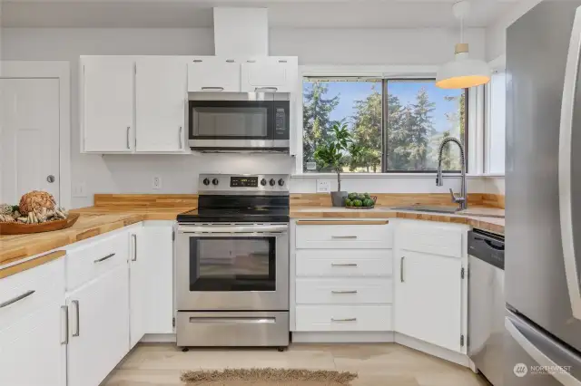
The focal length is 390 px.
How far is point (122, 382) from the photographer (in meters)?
2.19

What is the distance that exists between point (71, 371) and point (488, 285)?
6.51 ft

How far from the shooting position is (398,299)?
8.63 ft

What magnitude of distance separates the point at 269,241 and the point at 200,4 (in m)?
1.77

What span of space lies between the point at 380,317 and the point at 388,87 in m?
1.88

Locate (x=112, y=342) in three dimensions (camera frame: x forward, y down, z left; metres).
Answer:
(2.07, 0.78, 0.93)

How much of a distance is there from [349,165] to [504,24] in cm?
156

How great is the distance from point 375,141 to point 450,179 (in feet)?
2.27

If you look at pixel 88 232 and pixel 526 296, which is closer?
pixel 526 296

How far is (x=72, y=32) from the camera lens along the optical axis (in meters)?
3.28

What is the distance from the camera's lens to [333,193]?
3.09 metres

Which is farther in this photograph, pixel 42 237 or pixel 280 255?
pixel 280 255

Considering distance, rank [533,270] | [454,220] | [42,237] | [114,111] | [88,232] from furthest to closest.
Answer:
[114,111], [454,220], [88,232], [42,237], [533,270]

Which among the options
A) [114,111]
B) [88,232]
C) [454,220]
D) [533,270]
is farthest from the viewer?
[114,111]

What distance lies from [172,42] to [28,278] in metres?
2.51

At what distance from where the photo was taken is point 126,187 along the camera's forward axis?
3.27 metres

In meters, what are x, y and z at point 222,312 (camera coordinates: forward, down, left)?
(2.58, 0.78, 0.44)

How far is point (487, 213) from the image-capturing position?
8.32ft

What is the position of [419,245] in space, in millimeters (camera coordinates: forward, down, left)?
(2494, 330, -817)

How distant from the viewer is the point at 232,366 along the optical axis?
2.37m

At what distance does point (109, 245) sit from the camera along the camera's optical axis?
6.69 ft

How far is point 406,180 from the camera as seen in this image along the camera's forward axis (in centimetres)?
328

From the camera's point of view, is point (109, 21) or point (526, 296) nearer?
point (526, 296)
